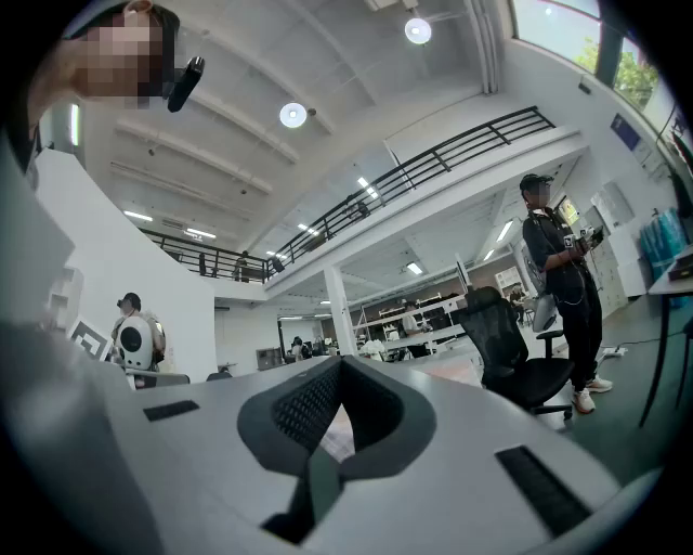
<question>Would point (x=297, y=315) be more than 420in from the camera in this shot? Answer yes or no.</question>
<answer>No.</answer>
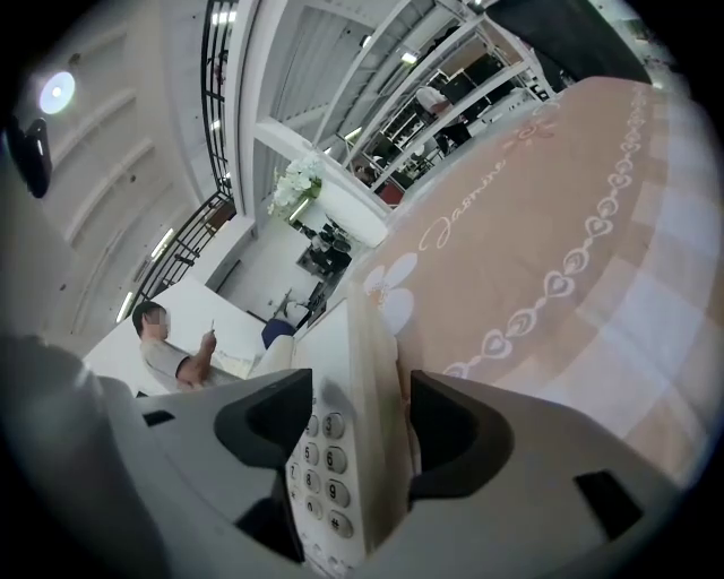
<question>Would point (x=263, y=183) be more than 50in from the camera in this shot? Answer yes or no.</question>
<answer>Yes.</answer>
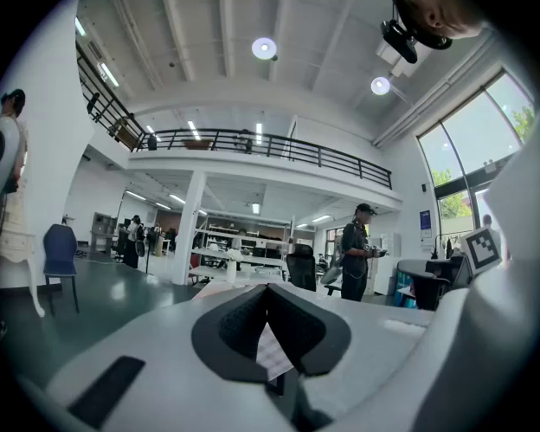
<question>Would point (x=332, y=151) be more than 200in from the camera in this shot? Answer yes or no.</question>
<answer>No.</answer>
